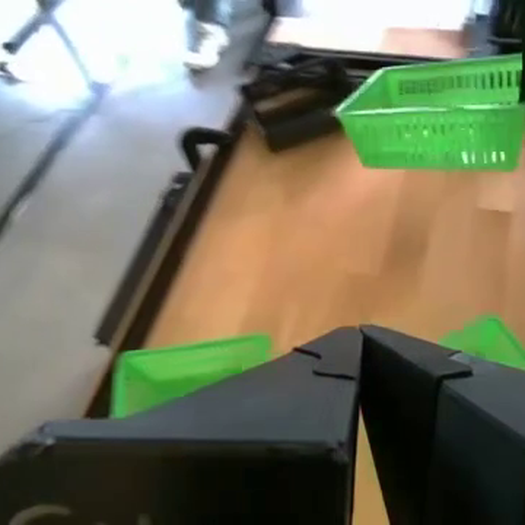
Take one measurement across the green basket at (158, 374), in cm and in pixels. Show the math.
Physical size ≈ 16.2 cm
Edge pixels: (113, 388), (268, 337)
Apparent size = √((268 - 113)² + (388 - 337)²) = 163 px
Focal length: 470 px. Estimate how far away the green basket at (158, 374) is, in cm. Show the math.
Depth = focal length × physical size / apparent size = 470 × 16.2 / 163 = 46.7 cm
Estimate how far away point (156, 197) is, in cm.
203.1
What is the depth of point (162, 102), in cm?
235.7
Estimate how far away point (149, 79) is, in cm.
247.6
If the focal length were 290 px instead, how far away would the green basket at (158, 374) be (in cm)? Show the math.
Depth = focal length × physical size / apparent size = 290 × 16.2 / 163 = 28.8 cm
